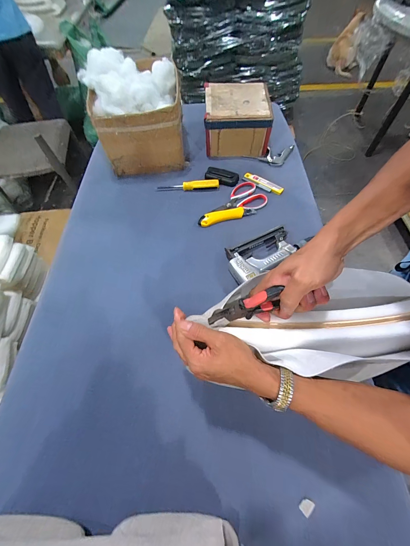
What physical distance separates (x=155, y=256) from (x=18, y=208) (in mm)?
1712

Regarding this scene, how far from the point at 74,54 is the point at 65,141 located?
80.1cm

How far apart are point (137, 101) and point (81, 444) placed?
82.5 cm

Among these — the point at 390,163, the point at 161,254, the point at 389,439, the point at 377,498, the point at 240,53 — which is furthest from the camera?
the point at 240,53

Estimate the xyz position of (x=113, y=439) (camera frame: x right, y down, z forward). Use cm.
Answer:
(-16.8, 30.7, 42.2)

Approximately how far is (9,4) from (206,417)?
214.4 centimetres

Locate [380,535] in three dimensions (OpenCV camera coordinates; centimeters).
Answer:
(28.3, 42.2, 36.8)

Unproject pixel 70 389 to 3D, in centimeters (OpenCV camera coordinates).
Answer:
(-28.0, 24.2, 47.5)

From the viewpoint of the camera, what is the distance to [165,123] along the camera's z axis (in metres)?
0.643

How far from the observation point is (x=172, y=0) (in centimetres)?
141.5

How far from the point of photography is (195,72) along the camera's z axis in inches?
65.99

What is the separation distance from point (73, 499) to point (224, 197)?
0.752 metres

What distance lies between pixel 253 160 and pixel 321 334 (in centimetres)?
67.0

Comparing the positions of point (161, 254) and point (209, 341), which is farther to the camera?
point (161, 254)

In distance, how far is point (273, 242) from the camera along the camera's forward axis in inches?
24.28

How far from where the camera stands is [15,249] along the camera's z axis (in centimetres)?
102.3

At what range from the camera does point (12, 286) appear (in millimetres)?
1028

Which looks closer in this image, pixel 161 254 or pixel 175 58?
pixel 161 254

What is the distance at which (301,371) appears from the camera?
303 millimetres

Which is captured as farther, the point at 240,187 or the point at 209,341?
the point at 240,187

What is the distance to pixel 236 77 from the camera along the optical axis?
1.704 metres

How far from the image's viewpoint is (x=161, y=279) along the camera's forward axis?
59.5 cm

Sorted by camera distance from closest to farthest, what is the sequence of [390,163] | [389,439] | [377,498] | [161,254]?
1. [389,439]
2. [390,163]
3. [377,498]
4. [161,254]
